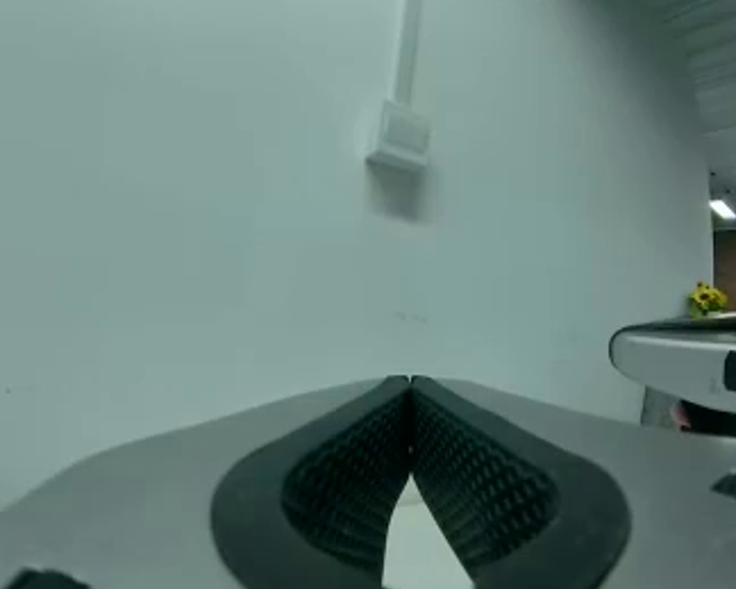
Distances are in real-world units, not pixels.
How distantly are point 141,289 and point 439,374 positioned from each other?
0.448 m

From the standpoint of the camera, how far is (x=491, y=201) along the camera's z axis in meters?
0.585

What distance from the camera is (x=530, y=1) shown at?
0.596 meters

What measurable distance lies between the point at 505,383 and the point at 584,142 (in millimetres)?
625

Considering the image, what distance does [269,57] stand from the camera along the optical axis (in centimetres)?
39.6

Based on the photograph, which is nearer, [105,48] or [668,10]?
[105,48]

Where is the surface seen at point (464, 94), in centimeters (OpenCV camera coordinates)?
(17.6, -36.2, 53.7)

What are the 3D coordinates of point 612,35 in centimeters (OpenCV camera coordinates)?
(85.0, -85.6, 78.0)

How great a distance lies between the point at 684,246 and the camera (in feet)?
3.547

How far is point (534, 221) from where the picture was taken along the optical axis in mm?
640

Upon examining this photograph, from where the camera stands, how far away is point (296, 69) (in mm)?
414

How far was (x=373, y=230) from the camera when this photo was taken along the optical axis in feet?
1.626

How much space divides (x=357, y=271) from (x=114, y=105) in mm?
390

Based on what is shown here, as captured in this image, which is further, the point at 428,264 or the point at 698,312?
the point at 698,312

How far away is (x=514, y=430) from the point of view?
82 mm

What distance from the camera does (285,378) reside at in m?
0.469

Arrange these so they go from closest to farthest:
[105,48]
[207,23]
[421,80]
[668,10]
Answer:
[105,48] < [207,23] < [421,80] < [668,10]

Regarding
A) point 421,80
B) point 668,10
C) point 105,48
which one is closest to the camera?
point 105,48

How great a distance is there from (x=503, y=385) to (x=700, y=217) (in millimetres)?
1533

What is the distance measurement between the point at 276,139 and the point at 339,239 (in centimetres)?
16.3

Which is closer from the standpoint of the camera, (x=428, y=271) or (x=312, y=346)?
(x=312, y=346)

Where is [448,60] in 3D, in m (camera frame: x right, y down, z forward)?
(0.144, -0.423, 0.515)

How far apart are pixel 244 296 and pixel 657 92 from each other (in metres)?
1.648
